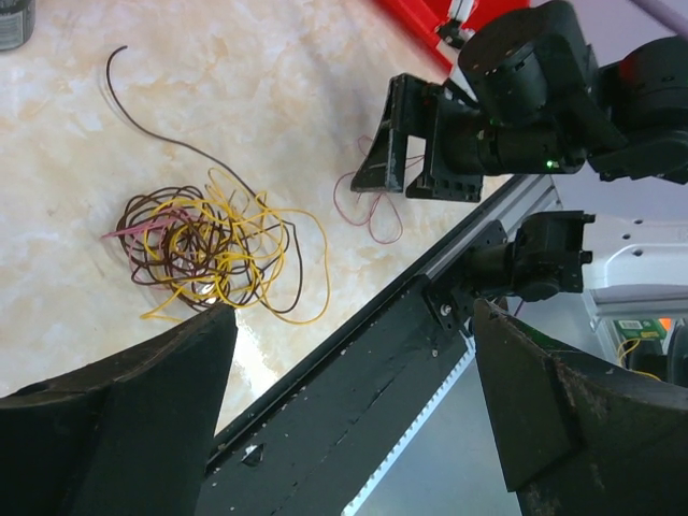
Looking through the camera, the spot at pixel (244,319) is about 34.9 cm away.
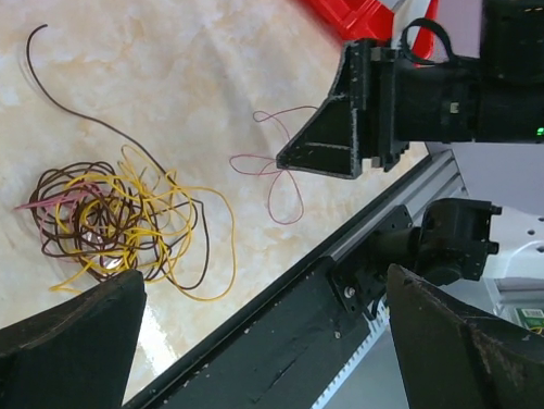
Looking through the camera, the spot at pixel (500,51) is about 25.3 cm away.
